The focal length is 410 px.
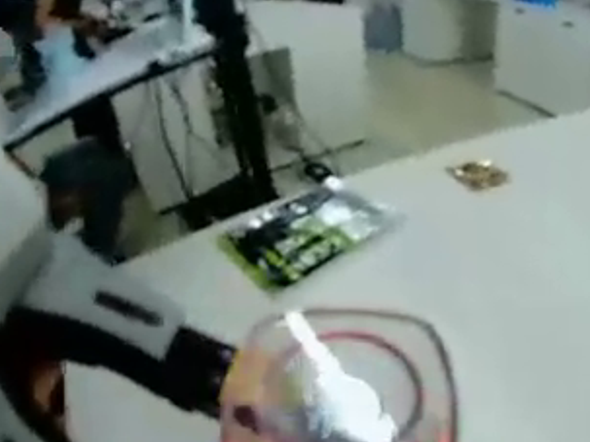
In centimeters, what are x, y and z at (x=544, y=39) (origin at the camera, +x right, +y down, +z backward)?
(151.0, -121.6, -204.3)

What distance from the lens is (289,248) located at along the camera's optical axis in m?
0.383

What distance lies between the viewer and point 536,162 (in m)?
0.461

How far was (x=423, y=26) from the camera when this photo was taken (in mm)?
3127

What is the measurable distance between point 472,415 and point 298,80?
5.795 feet

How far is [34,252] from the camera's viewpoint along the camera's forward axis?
0.117 metres

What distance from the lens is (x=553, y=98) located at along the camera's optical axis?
7.109 ft

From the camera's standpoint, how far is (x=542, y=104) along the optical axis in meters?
2.278

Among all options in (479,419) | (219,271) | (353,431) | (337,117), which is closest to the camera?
(353,431)

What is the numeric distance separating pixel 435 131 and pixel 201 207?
1.331 metres

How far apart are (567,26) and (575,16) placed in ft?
0.474

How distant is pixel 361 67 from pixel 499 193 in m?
1.654

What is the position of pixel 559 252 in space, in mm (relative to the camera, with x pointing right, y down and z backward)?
(248, 23, -325)

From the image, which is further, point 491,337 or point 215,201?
point 215,201

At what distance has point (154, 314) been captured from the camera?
0.133 meters

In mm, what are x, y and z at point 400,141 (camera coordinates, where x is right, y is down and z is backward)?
(552, -438, -2109)

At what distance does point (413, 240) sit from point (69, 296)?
0.312m

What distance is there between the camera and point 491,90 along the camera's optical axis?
8.703ft

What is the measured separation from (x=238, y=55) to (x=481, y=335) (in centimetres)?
53.1

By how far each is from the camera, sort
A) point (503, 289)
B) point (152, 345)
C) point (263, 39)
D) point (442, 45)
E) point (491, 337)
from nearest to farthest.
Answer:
point (152, 345) → point (491, 337) → point (503, 289) → point (263, 39) → point (442, 45)

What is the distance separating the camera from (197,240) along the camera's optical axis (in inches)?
16.70

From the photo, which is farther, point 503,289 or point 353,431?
point 503,289
